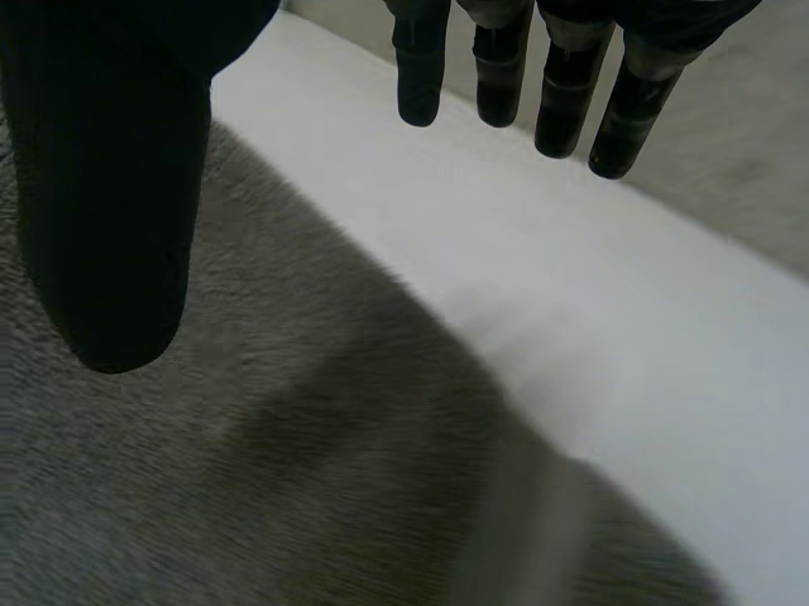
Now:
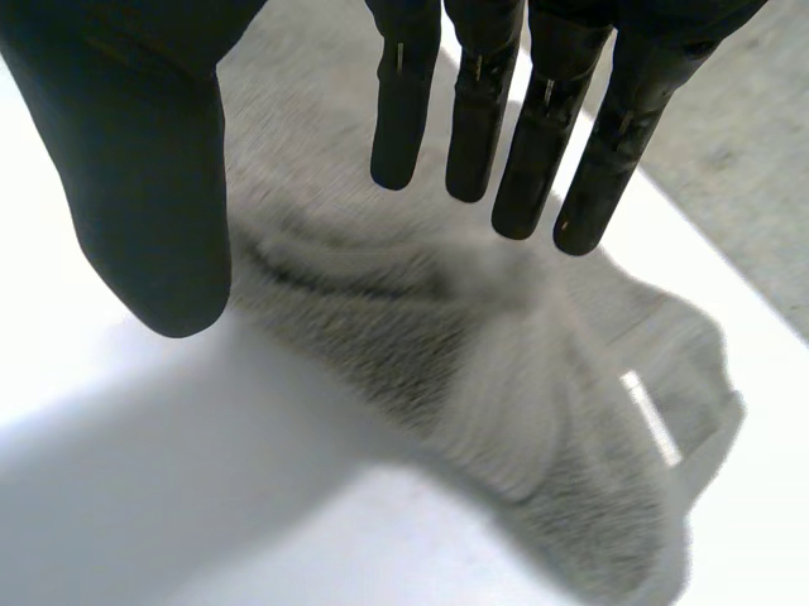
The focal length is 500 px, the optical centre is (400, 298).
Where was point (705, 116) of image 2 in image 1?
[714, 133]
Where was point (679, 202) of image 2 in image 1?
[717, 227]
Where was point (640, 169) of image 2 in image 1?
[661, 204]
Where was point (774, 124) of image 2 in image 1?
[795, 120]
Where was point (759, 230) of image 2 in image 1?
out of view
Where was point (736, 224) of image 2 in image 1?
[792, 234]
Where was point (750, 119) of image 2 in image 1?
[765, 122]
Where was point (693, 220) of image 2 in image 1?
[739, 242]
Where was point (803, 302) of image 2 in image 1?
out of view
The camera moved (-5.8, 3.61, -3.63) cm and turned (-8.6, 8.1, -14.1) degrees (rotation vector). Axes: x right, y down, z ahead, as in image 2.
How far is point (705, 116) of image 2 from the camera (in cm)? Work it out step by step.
Match in image 1: (714, 133)
Lens distortion: small
Corrected for the turn = (714, 133) rotated by (8.6, -8.1, 14.1) degrees = (673, 136)
Parallax in x = 673 - 705 = -32 px
Pixels from centre = 673 - 400 = 273 px
Depth = (focal length * move right - pixels from centre * move ahead) / parallax = (500 * (-5.8) - 273 * (-3.63)) / (-32) = (-2900 - (-990.99)) / (-32) = -1909.01 / (-32) = 59.7 cm
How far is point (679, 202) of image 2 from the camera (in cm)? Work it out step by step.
Match in image 1: (717, 227)
Lens distortion: small
Corrected for the turn = (717, 227) rotated by (8.6, -8.1, 14.1) degrees = (647, 225)
Parallax in x = 647 - 679 = -32 px
Pixels from centre = 647 - 400 = 247 px
Depth = (focal length * move right - pixels from centre * move ahead) / parallax = (500 * (-5.8) - 247 * (-3.63)) / (-32) = (-2900 - (-896.61)) / (-32) = -2003.39 / (-32) = 62.6 cm
